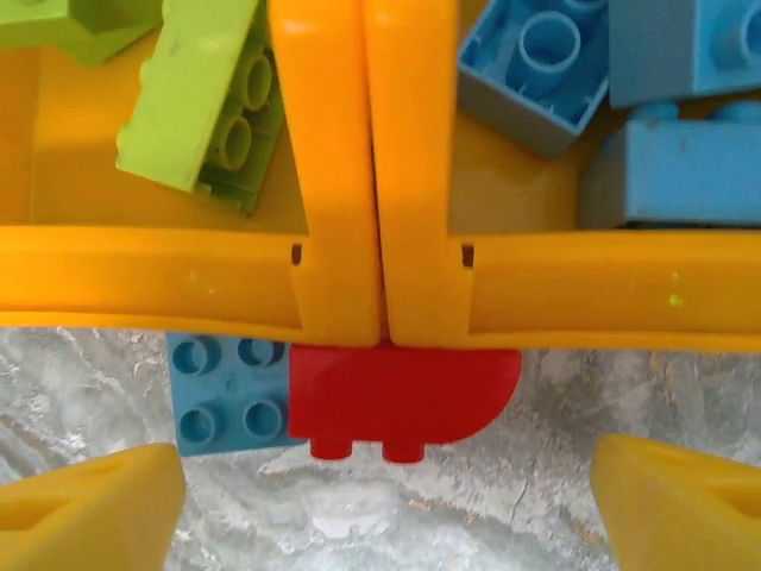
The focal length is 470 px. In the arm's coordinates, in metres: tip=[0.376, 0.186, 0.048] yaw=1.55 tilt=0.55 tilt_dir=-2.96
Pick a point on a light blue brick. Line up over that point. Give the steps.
Light blue brick: pixel (225, 390)
Where the gripper would land: (389, 457)
Offset right in the image: about -0.039 m
Offset up in the image: about 0.013 m
Image right, in the arm's axes = (cos(yaw), sin(yaw)) = (cos(1.55), sin(1.55)) = (0.021, 1.000)
Image up, in the arm's axes = (-sin(yaw), cos(yaw)) = (-1.000, 0.021)
Move = offset right * image right + offset up * image up = -0.039 * (0.021, 1.000) + 0.013 * (-1.000, 0.021) = (-0.014, -0.039) m
Target = tip + move = (0.376, 0.186) + (-0.014, -0.039) = (0.362, 0.147) m
Length of the move = sqrt((-0.014)^2 + (-0.039)^2) = 0.041 m
Lined up before the move (within 0.02 m)? 0.041 >= 0.02, so no
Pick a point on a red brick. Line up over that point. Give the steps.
Red brick: pixel (404, 399)
Where the gripper would land: (389, 457)
Offset right in the image: about 0.004 m
Offset up in the image: about 0.012 m
Image right, in the arm's axes = (cos(yaw), sin(yaw)) = (cos(1.55), sin(1.55)) = (0.021, 1.000)
Image up, in the arm's axes = (-sin(yaw), cos(yaw)) = (-1.000, 0.021)
Move = offset right * image right + offset up * image up = 0.004 * (0.021, 1.000) + 0.012 * (-1.000, 0.021) = (-0.012, 0.004) m
Target = tip + move = (0.376, 0.186) + (-0.012, 0.004) = (0.364, 0.190) m
Length of the move = sqrt((-0.012)^2 + 0.004^2) = 0.013 m
Lined up before the move (within 0.02 m)? 0.013 < 0.02, so yes
